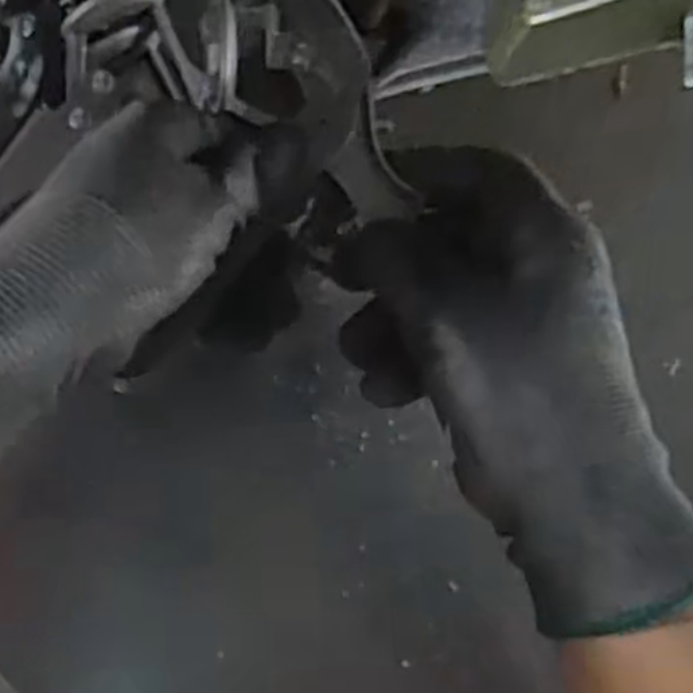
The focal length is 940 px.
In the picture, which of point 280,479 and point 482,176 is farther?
point 280,479

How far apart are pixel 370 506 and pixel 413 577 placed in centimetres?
3.3

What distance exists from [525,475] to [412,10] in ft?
0.442

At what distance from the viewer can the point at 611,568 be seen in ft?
0.912

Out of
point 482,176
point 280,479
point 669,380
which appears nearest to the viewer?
point 482,176

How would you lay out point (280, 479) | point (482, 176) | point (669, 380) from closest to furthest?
1. point (482, 176)
2. point (280, 479)
3. point (669, 380)

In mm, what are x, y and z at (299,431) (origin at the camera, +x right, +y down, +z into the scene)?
(-20, 35, 380)

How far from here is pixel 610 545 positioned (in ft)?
0.910

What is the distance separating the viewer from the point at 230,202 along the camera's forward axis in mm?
283

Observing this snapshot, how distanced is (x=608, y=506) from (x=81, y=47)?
0.245 m

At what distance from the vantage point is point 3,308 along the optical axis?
0.767 feet

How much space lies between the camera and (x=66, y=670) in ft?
1.140

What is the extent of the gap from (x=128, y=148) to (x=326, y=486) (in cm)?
16.3

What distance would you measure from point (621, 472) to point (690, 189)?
199 millimetres

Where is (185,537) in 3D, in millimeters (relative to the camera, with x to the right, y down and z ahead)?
(-65, 77, 369)

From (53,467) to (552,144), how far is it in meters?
0.252

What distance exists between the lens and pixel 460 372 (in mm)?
289

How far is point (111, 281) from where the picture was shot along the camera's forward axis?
25.1 cm

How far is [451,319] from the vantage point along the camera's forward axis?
0.954 feet

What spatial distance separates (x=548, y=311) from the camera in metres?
0.296

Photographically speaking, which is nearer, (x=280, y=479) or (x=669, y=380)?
(x=280, y=479)

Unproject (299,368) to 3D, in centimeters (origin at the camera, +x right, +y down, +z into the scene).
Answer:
(-2.0, 1.0, 38.3)
